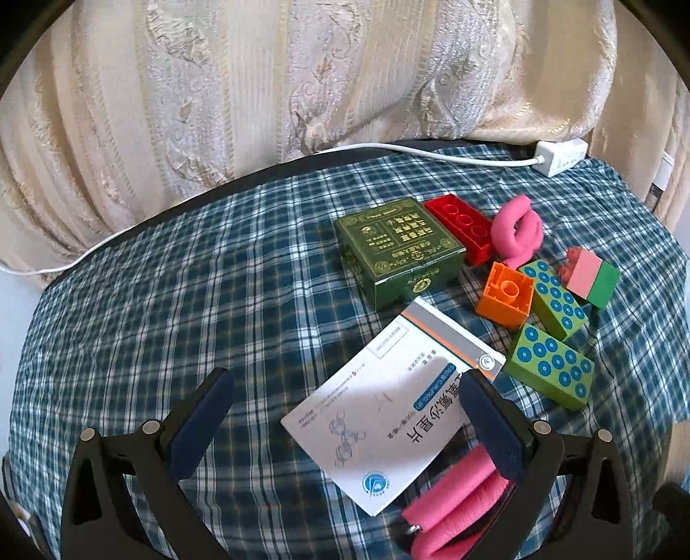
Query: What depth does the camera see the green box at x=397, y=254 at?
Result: Maybe 6.1 in.
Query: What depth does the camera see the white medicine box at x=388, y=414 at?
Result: Maybe 4.3 in.
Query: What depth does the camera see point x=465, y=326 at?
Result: Maybe 6.0 in.
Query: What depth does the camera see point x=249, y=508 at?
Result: Maybe 3.9 in.
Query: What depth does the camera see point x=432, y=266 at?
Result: Maybe 6.0 in.
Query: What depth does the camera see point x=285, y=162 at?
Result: Maybe 12.5 in.
